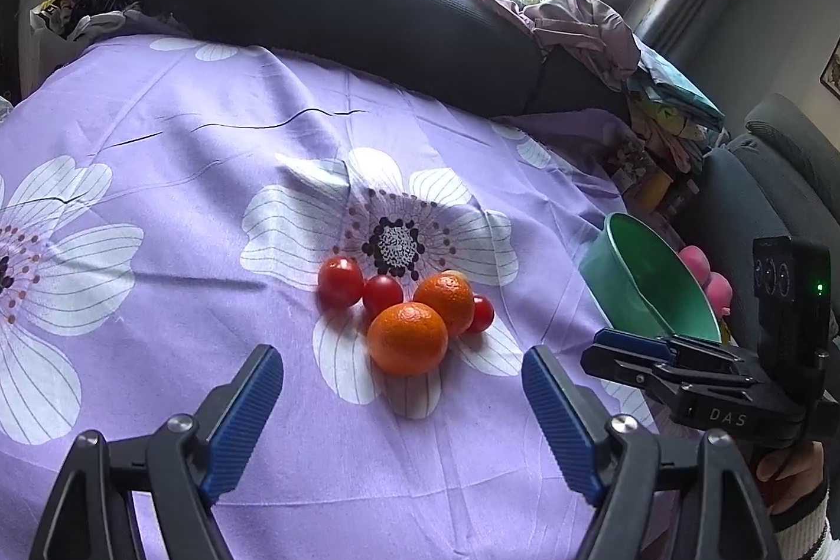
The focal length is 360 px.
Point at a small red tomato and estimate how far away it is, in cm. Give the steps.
Location: (338, 277)
Edges: (340, 256), (340, 308)
Size in pixels = 308 − 256 = 52 px
Physical size ≈ 3.2 cm
Depth = focal length × physical size ÷ size in pixels = 360 × 3.2 ÷ 52 = 22.2 cm
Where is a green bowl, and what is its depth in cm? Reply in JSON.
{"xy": [666, 298], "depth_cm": 37.9}
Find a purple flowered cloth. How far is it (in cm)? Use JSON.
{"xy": [141, 227], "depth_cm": 18.6}
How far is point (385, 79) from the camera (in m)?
0.541
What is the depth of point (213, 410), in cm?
7.6
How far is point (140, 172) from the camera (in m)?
0.215
